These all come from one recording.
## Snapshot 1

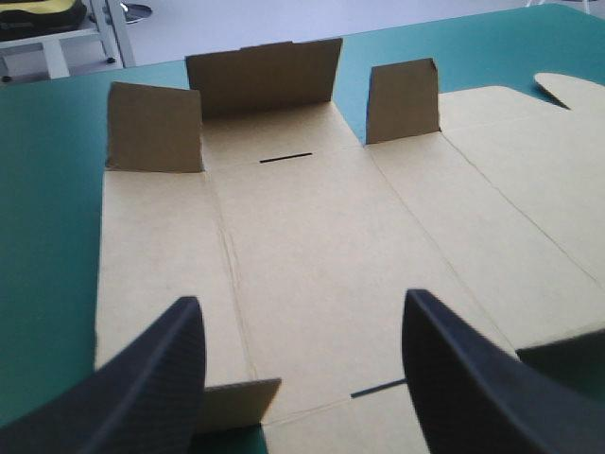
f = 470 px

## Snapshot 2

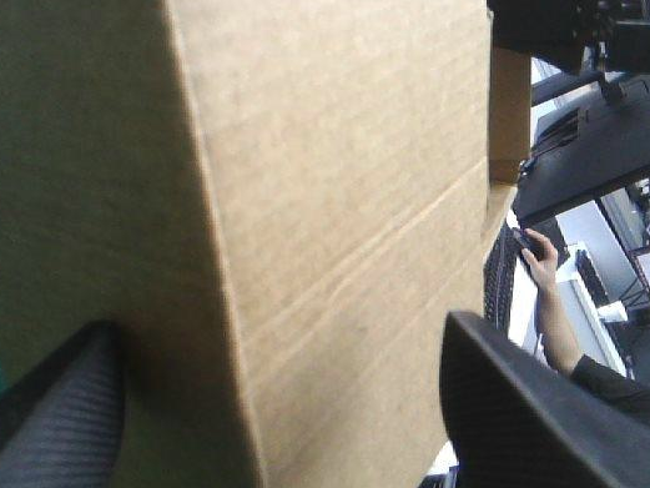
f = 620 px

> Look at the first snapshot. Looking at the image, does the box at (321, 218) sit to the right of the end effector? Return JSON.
{"estimate": true}
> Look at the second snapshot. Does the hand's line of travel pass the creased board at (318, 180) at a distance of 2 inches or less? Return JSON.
{"estimate": true}
